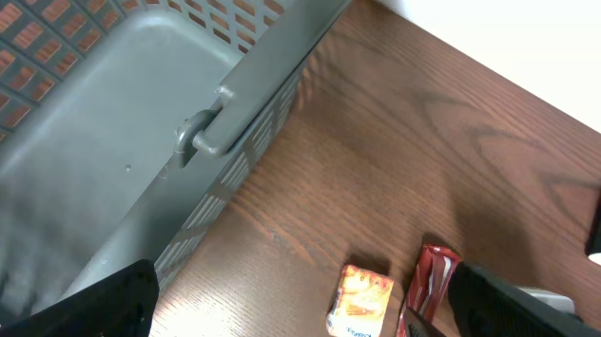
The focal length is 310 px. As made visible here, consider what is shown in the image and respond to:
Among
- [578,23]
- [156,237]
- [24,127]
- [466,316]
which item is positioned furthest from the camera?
[24,127]

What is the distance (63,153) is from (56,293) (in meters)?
0.16

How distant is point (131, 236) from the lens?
15.1cm

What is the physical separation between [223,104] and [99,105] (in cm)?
29.6

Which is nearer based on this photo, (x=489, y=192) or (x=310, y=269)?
(x=310, y=269)

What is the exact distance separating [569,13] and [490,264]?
0.28m

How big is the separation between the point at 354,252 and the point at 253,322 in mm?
139

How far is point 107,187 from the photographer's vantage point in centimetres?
35.6

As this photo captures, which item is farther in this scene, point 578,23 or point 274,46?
point 578,23

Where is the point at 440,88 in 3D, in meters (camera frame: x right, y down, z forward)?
(0.190, -0.108, 0.415)

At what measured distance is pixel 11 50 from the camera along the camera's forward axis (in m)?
0.29

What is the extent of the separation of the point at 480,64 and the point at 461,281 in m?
0.43

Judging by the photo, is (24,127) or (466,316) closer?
(466,316)

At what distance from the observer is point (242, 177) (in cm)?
32.5

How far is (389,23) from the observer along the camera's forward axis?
0.43 meters

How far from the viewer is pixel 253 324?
34.4 centimetres

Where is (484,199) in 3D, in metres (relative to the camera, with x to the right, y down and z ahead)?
(0.233, 0.040, 0.387)

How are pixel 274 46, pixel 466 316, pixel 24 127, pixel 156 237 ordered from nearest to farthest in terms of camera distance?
pixel 466 316 → pixel 156 237 → pixel 274 46 → pixel 24 127

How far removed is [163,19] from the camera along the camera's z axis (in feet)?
1.32

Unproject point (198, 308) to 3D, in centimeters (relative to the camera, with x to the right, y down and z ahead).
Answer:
(-11.4, 15.7, 34.4)

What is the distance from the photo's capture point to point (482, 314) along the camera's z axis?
0.08 meters

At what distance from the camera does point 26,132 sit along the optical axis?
1.161ft
